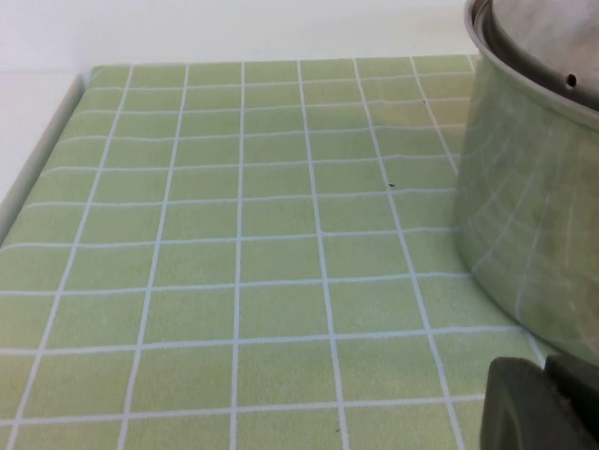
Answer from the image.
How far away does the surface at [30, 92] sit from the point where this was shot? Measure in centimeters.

56.0 cm

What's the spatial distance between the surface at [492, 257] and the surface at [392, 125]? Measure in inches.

7.1 in

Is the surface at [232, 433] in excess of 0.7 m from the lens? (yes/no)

No

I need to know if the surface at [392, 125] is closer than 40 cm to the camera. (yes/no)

No

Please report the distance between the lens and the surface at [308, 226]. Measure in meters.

0.404 m

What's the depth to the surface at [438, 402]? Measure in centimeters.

29.8 cm

